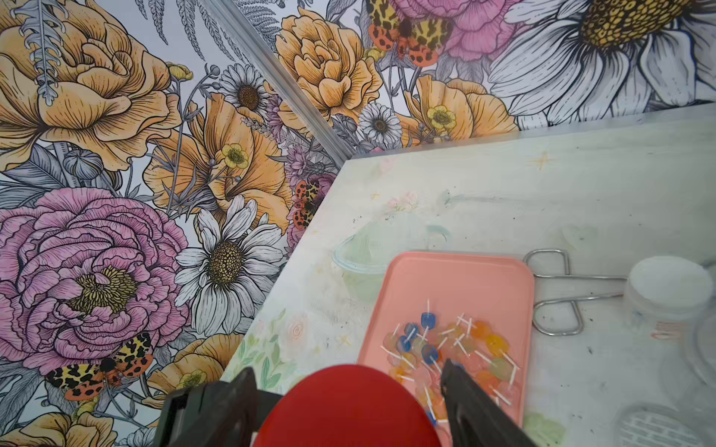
Prompt: How far is the salmon-pink rectangular plastic tray @ (453, 257) in front of your fingers, counting only the gripper's forward direction? I need it in centimeters. Return JSON.
Response: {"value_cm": 28.1}

Prompt: Tell me whether the salmon-pink rectangular plastic tray @ (453, 257) is left or right of the end effector. Return JSON.
Response: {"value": "right"}

